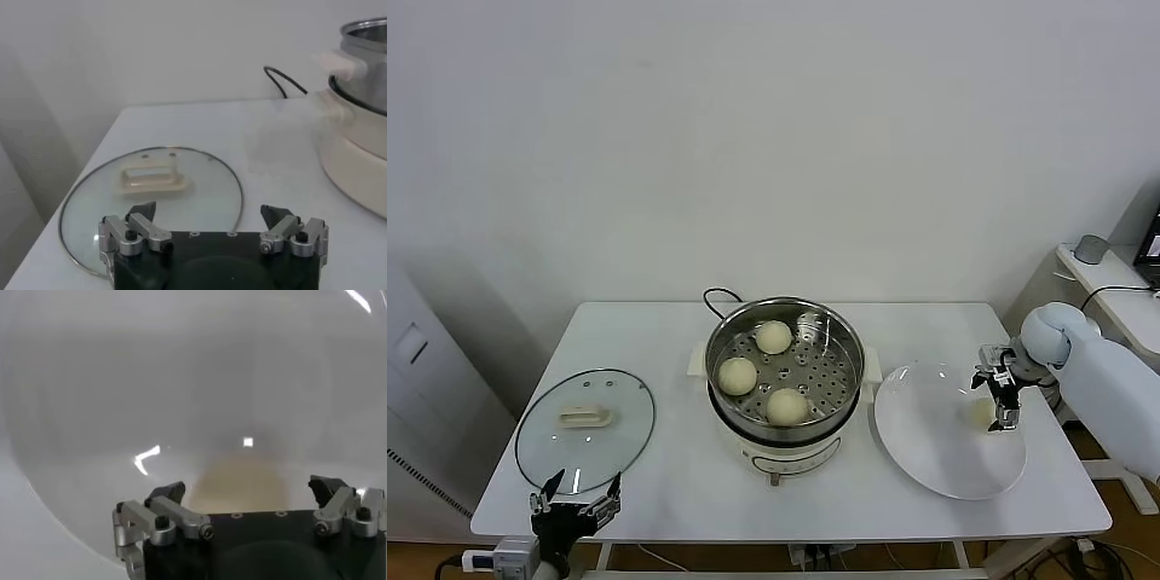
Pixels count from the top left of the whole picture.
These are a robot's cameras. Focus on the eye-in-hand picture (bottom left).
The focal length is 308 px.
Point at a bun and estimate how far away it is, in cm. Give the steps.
Pixel: (244, 481)
Edge pixels: (194, 484), (286, 484)
Size in pixels = 286 − 194 = 92 px
Actual size ≈ 8.0 cm
Depth = focal length × actual size ÷ size in pixels = 308 × 8.0 ÷ 92 = 26.8 cm
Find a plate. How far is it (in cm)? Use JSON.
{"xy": [192, 359], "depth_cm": 25.0}
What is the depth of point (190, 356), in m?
0.250
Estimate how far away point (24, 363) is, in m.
0.219
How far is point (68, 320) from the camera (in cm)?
22.5
